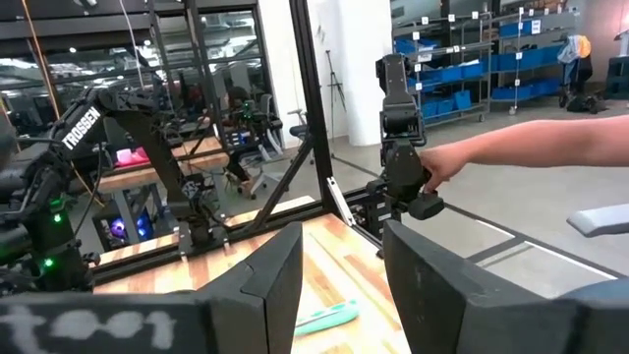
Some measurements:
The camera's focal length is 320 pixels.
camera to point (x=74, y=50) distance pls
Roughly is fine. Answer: 3.7 m.
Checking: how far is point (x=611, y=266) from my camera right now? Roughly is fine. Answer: 1.8 m.
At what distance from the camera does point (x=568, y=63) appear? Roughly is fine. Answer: 4.6 m.
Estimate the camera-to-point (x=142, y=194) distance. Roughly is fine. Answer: 2.7 m.
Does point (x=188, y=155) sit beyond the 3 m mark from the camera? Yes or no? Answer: No.
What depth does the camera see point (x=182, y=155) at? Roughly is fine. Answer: 2.2 m.
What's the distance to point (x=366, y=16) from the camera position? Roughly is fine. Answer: 4.4 m.
